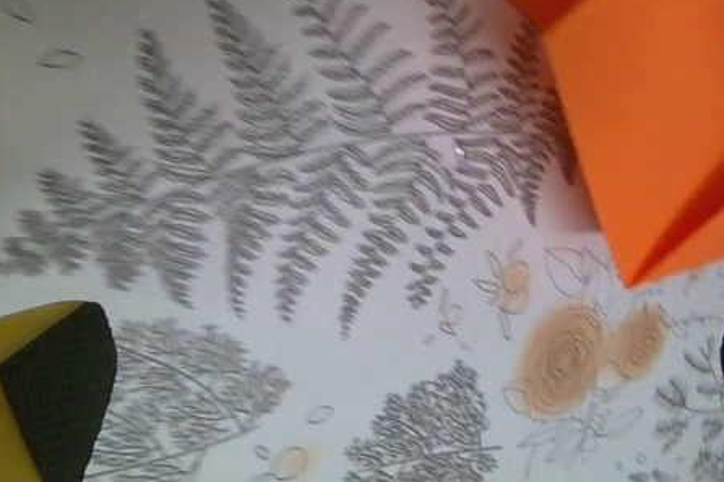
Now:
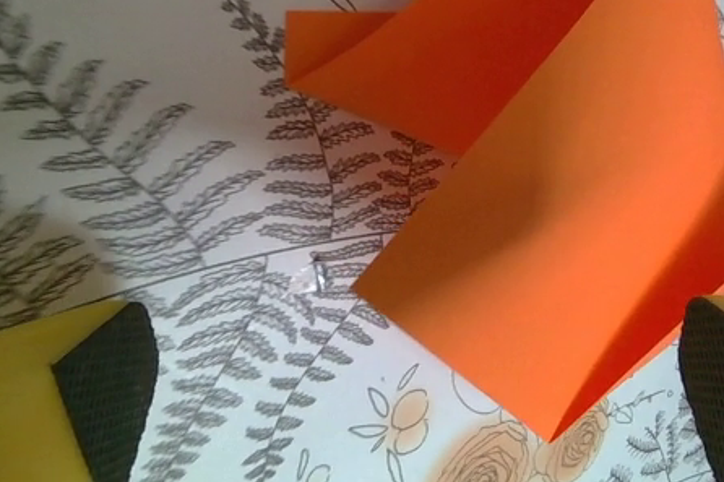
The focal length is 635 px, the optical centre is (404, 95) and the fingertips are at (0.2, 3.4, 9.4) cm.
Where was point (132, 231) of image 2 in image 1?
[352, 103]
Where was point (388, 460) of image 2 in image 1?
[500, 315]
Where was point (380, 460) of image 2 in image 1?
[495, 313]
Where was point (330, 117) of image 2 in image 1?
[469, 42]
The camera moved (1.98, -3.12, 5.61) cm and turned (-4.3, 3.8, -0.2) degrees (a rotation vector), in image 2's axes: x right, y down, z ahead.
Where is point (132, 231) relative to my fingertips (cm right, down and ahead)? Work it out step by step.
Match in image 1: (352, 103)
Lens distortion: small
Corrected for the turn = (352, 103) rotated by (4.3, -3.8, 0.2) degrees = (309, 55)
Parallax in x = 309 - 132 = 177 px
Pixels from centre = 309 - 404 = -95 px
Depth = (focal length * move right - pixels from centre * move ahead) / parallax = (635 * 1.98 - (-95) * 5.61) / 177 = (1257.3 - (-532.95)) / 177 = 1790.25 / 177 = 10.1 cm
Right of the camera = (x - centre x) * depth / focal length = (132 - 404) * 10.1 / 635 = -4.3 cm
Down from the camera = (y - centre y) * depth / focal length = (231 - 95) * 10.1 / 635 = 2.2 cm
From the fingertips = (right, down, depth) - fingertips = (-4.3, 2.2, 10.1) - (0.2, 3.4, 9.4) = (-4.5, -1.2, 0.7) cm
Between the fingers? maybe
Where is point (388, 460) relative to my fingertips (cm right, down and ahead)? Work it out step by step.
Match in image 1: (500, 315)
Lens distortion: small
Corrected for the turn = (500, 315) rotated by (4.3, -3.8, 0.2) degrees = (455, 262)
Parallax in y = 262 - 460 = -198 px
Pixels from centre = 262 - 95 = 167 px
Depth = (focal length * move down - pixels from centre * move ahead) / parallax = (635 * (-3.12) - 167 * 5.61) / (-198) = (-1981.2 - 936.87) / (-198) = -2918.07 / (-198) = 14.7 cm
Right of the camera = (x - centre x) * depth / focal length = (388 - 404) * 14.7 / 635 = -0.4 cm
Down from the camera = (y - centre y) * depth / focal length = (460 - 95) * 14.7 / 635 = 8.4 cm
From the fingertips = (right, down, depth) - fingertips = (-0.4, 8.4, 14.7) - (0.2, 3.4, 9.4) = (-0.6, 5.0, 5.3) cm
Between the fingers? no
